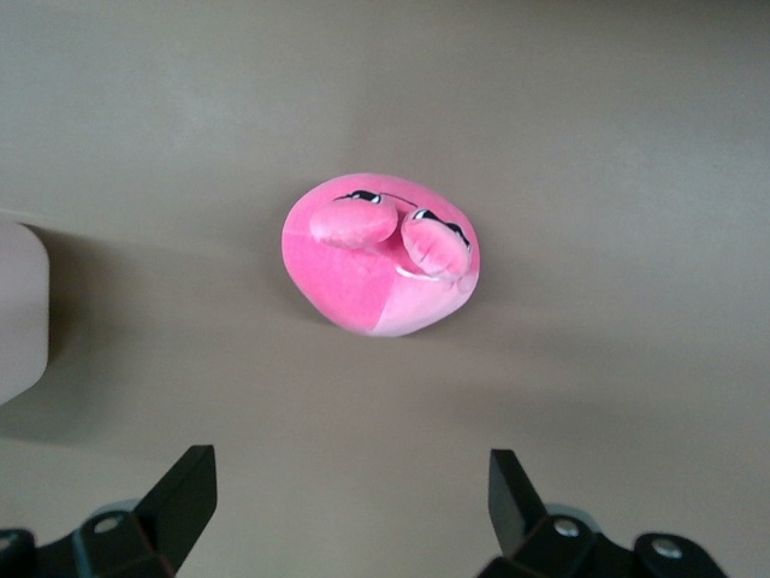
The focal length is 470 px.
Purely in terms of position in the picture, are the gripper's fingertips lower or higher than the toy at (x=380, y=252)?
Lower
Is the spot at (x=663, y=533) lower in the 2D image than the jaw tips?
Yes
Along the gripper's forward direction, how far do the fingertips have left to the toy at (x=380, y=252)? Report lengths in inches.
8.0 in
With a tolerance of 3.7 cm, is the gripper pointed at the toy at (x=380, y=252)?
No
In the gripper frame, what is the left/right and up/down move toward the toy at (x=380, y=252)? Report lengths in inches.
0.3 in to the right, then 2.6 in up
